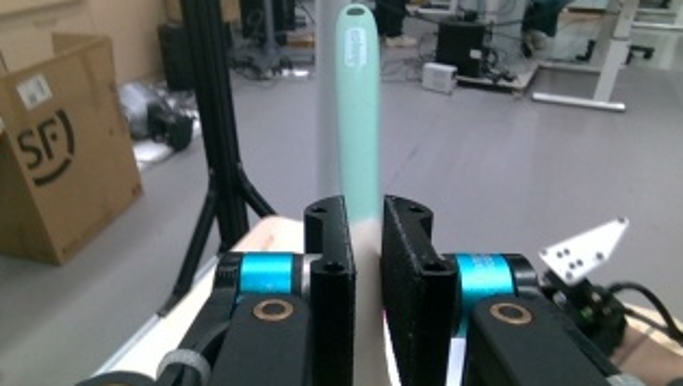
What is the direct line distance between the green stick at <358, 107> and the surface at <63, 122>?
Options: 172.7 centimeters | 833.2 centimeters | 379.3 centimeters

172.7 centimeters

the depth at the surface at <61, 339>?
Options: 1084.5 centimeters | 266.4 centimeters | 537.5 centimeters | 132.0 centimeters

132.0 centimeters

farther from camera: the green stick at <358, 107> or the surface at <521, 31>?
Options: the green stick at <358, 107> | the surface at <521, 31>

the surface at <521, 31>

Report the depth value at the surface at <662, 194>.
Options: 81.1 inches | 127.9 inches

81.1 inches

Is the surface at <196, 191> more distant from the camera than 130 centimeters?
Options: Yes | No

Yes

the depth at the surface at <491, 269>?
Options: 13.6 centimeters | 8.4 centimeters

8.4 centimeters

